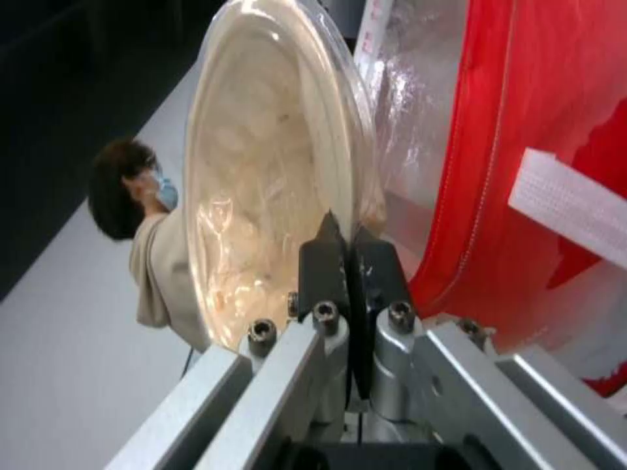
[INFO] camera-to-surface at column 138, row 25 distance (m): 3.7
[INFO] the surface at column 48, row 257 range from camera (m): 2.8
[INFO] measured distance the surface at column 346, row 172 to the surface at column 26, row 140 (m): 3.7
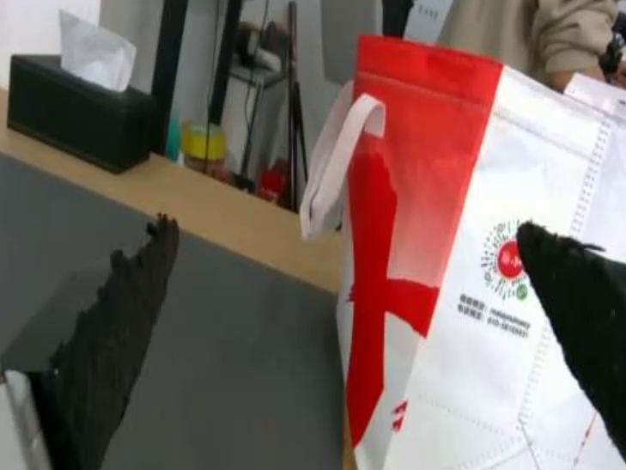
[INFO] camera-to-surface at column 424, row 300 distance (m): 0.3
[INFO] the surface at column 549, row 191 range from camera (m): 0.3
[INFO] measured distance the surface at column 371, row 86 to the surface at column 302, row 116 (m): 3.0
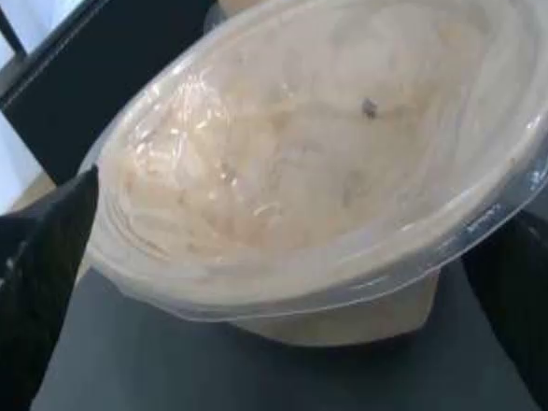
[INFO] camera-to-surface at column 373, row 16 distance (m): 0.2
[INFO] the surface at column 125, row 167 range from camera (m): 0.2
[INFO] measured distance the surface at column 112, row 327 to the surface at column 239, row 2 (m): 0.3
